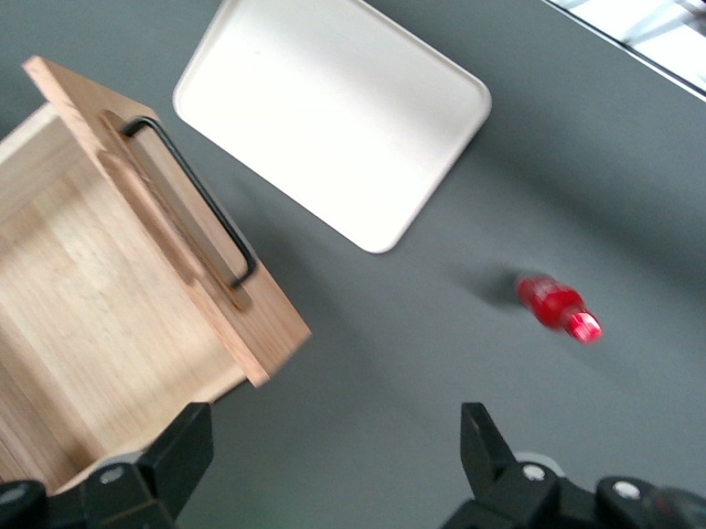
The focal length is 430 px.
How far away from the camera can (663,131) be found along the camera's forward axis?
53.7 cm

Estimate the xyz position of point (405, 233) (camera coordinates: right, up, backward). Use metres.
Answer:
(0.066, 0.045, -0.593)

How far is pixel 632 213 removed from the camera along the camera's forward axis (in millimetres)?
552

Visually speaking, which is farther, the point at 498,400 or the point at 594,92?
the point at 498,400

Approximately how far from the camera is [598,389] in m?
0.58

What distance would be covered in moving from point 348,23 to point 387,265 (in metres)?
0.33

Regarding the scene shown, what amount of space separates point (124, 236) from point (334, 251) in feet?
0.90

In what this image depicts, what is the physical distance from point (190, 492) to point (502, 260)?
525 mm

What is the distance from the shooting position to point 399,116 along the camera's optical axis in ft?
1.89

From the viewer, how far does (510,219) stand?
573 millimetres

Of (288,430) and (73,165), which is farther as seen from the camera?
(288,430)

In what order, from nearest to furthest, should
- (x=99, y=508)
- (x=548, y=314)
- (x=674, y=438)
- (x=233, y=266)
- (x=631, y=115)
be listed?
1. (x=99, y=508)
2. (x=233, y=266)
3. (x=548, y=314)
4. (x=631, y=115)
5. (x=674, y=438)

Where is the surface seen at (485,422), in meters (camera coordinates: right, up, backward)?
(0.037, -0.046, -0.123)

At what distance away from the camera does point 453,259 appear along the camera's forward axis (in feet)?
1.93

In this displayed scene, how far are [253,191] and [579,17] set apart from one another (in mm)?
490

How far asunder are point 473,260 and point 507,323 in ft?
0.33

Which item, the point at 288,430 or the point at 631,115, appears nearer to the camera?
the point at 631,115

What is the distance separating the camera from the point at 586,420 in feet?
1.93

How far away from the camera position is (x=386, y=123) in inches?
22.83

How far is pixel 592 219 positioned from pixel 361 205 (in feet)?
1.02

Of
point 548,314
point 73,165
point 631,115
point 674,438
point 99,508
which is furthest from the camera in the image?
point 674,438

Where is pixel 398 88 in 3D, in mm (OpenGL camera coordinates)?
(55, 239, -573)

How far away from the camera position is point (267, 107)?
597 millimetres
